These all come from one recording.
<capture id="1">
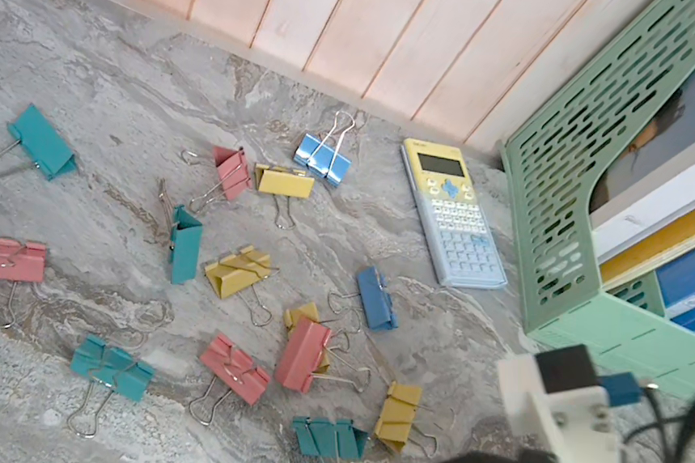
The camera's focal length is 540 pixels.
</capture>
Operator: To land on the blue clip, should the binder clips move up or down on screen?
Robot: up
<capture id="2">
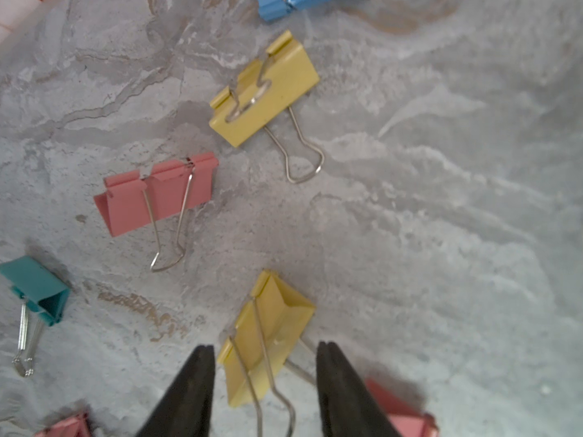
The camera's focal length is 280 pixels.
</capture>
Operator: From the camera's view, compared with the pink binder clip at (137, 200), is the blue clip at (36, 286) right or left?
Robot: left
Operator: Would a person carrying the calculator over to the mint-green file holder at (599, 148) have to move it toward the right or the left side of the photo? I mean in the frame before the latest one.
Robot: right
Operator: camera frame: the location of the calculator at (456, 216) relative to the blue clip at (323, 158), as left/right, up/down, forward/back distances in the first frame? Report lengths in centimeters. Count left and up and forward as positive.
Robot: -13.7, -4.7, 3.4
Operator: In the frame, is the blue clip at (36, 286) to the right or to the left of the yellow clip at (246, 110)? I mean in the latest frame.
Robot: left
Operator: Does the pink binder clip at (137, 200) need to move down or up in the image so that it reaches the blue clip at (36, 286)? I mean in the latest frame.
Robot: down
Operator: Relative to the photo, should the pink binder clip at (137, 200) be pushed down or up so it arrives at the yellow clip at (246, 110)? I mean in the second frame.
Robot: up
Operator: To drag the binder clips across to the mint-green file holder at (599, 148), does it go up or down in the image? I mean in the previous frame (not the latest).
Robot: up
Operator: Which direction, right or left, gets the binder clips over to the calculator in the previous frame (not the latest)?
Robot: right
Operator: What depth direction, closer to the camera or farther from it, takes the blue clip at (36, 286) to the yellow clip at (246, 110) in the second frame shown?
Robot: closer
